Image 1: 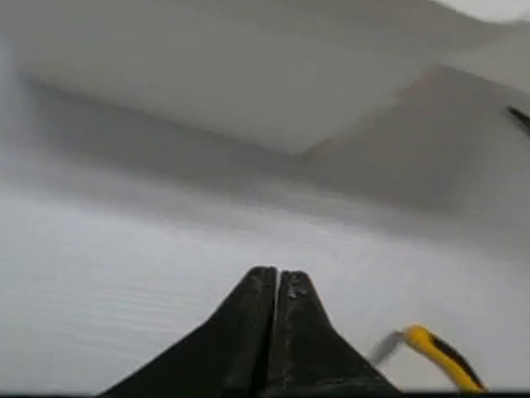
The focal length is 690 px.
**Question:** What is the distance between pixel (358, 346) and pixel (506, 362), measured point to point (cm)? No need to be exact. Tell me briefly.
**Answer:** ~10 centimeters

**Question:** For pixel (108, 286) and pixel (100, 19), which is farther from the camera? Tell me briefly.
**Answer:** Looks like pixel (108, 286).

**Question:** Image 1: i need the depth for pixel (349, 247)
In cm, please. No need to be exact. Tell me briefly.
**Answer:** 42 centimeters or so.

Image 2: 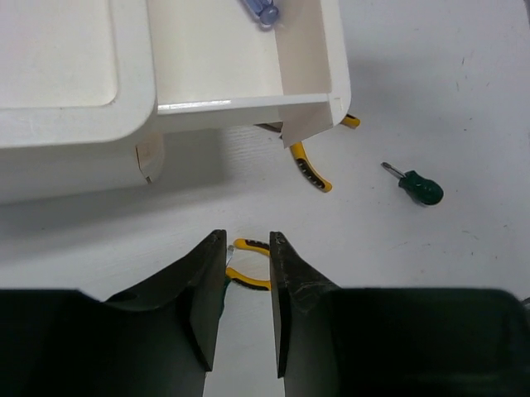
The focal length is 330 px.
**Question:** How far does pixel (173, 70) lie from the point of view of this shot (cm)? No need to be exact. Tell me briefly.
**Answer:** 23 centimeters from the camera.

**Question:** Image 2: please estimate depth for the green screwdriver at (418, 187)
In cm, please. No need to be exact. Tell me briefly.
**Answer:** 45 centimeters from the camera.

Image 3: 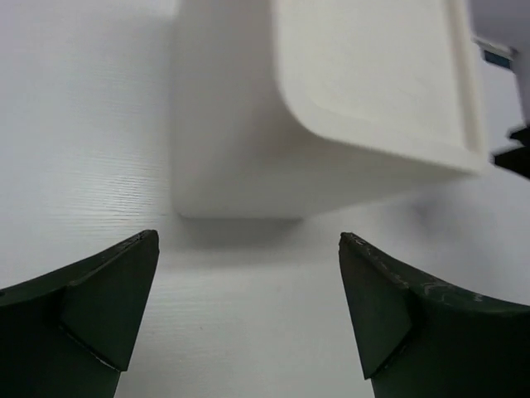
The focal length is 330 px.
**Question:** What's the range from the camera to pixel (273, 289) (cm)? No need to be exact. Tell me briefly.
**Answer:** That's 42 centimeters.

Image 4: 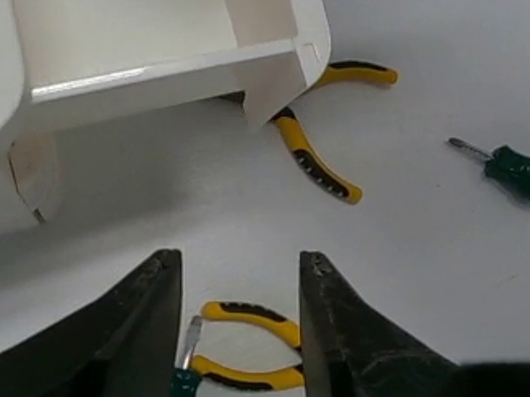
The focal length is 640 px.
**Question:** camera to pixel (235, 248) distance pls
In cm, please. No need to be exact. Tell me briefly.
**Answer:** 46 centimeters, roughly.

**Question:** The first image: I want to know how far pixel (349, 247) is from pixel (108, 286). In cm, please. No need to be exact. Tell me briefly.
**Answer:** It's about 14 centimeters.

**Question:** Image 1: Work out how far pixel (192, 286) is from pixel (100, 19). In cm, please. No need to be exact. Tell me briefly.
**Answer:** Around 19 centimeters, point to point.

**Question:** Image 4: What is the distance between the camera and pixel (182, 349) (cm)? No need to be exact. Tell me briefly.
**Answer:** Roughly 43 centimeters.

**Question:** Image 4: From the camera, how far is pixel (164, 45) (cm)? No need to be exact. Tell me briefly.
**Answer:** Depth: 29 centimeters.

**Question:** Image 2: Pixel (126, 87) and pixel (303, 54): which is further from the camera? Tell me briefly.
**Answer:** My answer is pixel (303, 54).

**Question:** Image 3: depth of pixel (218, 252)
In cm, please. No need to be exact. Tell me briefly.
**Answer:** About 40 centimeters from the camera.

